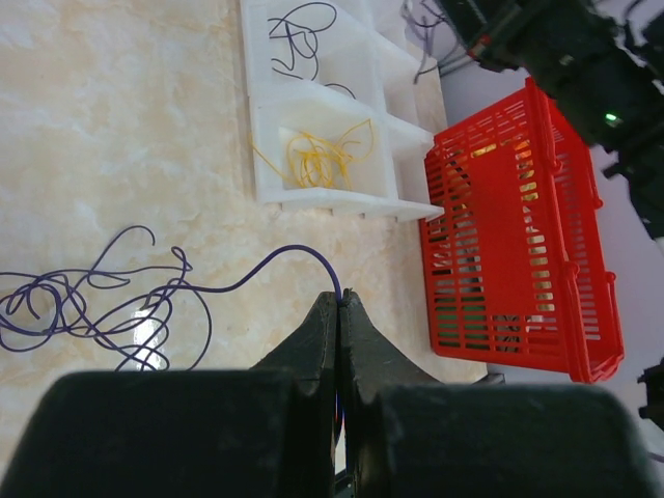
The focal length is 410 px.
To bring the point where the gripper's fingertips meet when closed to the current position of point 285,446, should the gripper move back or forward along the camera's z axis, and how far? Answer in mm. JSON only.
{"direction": "back", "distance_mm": 110}

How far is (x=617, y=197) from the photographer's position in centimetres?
77.1

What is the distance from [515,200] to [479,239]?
7.9cm

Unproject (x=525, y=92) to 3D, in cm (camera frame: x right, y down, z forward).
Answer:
(27.8, -23.2, 59.4)

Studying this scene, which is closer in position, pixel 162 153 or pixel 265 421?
pixel 265 421

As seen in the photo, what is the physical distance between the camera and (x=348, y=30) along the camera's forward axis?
0.524 m

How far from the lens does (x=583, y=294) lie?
2.524 feet

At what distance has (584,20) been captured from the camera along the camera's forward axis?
0.967 feet

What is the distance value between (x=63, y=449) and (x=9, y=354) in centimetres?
32.6

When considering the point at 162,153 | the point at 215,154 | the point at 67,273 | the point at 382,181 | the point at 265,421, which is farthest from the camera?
the point at 382,181

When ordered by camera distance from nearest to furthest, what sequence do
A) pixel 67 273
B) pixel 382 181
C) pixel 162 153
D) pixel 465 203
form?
pixel 67 273
pixel 162 153
pixel 382 181
pixel 465 203

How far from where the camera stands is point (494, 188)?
0.619 m

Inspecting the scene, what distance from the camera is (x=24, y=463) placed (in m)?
0.030

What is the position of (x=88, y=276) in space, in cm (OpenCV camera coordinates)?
(-19.8, 2.1, 32.1)

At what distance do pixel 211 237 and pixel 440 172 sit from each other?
43.6 centimetres

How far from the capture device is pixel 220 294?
40.8 centimetres

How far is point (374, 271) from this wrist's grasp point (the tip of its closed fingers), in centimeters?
46.4

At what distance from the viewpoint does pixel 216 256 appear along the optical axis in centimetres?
41.1

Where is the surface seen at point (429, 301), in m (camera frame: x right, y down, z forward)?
(0.159, 0.090, 0.702)

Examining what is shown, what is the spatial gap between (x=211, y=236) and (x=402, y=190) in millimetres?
385

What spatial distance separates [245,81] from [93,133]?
0.196 meters

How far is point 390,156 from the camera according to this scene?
0.545 metres

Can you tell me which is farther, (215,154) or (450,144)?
(450,144)

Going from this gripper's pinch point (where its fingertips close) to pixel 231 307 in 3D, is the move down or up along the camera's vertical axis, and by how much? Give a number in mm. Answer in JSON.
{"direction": "down", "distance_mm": 40}

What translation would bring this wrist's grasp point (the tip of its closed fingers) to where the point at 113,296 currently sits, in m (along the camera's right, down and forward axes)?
(-0.186, 0.019, 0.183)

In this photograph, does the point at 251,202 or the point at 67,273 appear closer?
the point at 67,273

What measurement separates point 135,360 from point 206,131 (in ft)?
0.778
